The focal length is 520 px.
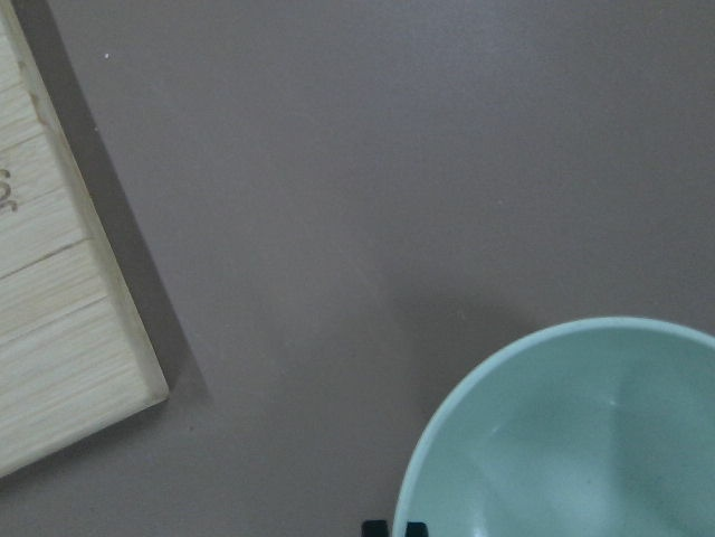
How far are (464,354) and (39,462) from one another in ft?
0.546

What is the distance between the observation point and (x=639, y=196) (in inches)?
8.13

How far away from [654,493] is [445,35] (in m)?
0.195

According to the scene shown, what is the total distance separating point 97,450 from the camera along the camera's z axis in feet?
0.644

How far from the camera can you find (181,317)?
20.2 centimetres

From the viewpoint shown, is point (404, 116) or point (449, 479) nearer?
point (449, 479)

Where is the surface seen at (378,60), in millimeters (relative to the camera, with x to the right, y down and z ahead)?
(8, -87, 215)

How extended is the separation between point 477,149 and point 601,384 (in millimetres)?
101

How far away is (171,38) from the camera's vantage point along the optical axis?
217mm

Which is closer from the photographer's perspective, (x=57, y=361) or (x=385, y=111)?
(x=57, y=361)

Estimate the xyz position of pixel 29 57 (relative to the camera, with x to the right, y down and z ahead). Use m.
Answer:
(-0.132, -0.086, 0.208)

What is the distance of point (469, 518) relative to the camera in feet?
0.627

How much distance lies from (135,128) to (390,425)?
0.513ft

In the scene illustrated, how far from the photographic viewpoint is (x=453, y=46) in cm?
21.5

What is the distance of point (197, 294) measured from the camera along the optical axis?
0.203m

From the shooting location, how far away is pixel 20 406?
18.1 centimetres

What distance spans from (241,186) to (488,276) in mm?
104

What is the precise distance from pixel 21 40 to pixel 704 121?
0.909ft

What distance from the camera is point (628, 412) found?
0.620 ft

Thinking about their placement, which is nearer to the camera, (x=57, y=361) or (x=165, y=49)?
(x=57, y=361)

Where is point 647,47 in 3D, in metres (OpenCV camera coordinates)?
(0.120, -0.093, 0.214)
